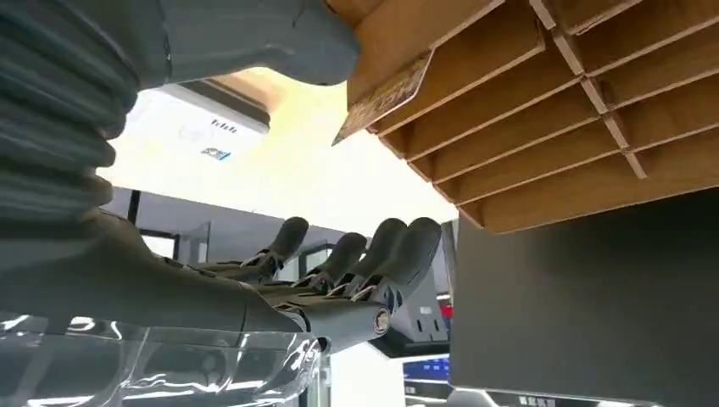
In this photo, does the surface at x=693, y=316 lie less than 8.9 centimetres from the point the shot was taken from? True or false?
False.
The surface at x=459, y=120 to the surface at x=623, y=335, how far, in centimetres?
Approx. 15 centimetres.
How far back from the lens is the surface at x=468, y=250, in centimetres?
Approx. 32 centimetres.
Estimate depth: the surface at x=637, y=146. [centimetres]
Approx. 18 centimetres.
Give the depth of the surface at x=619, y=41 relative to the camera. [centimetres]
Approx. 15 centimetres.
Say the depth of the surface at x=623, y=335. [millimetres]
Approx. 207 millimetres.
